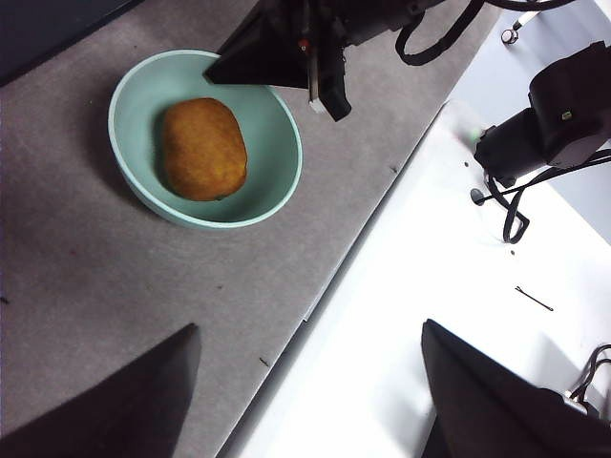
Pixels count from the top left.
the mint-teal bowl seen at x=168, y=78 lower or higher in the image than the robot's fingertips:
higher
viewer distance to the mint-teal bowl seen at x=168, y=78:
284 millimeters
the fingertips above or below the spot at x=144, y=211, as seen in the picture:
below
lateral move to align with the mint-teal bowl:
left by 95 millimeters
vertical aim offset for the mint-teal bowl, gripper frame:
up by 64 millimeters
